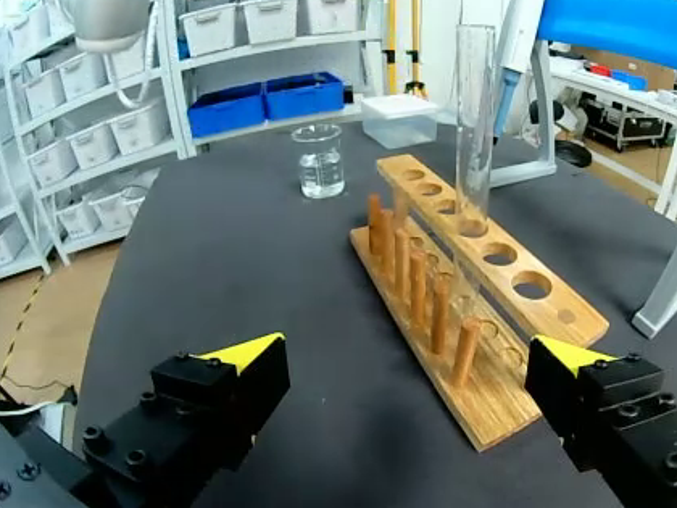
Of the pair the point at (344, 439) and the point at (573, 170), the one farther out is the point at (573, 170).
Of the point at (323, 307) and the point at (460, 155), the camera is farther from the point at (323, 307).
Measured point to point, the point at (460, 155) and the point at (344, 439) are 7.3 inches apart.
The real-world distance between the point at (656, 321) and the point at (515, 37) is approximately 12.1 inches.
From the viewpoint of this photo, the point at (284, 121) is 66.3 inches away.
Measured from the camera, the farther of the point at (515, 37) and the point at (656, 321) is the point at (515, 37).
